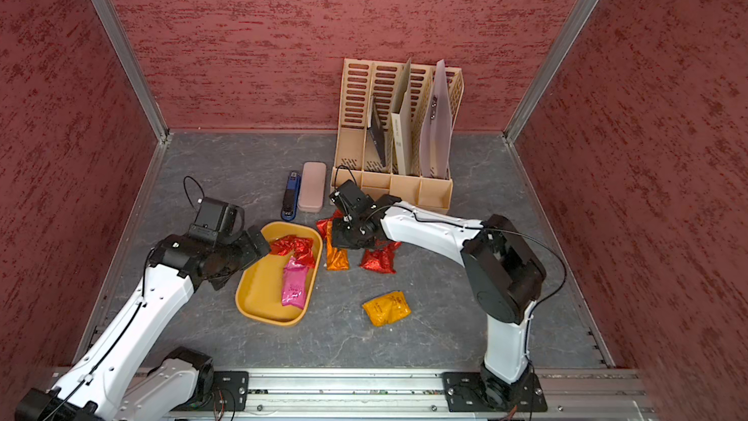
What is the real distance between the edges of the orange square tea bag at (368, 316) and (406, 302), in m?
0.10
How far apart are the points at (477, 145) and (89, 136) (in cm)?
112.3
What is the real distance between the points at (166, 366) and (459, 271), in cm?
69.3
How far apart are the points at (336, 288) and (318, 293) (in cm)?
4.6
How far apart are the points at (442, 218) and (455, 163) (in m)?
0.62
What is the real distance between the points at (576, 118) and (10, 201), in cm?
128.9
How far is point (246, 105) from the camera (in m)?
1.19
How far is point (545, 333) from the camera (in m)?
0.84
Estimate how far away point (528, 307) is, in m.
0.55
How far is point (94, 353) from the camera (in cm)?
43.0
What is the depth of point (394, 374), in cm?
79.0
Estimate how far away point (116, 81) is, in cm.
100.5
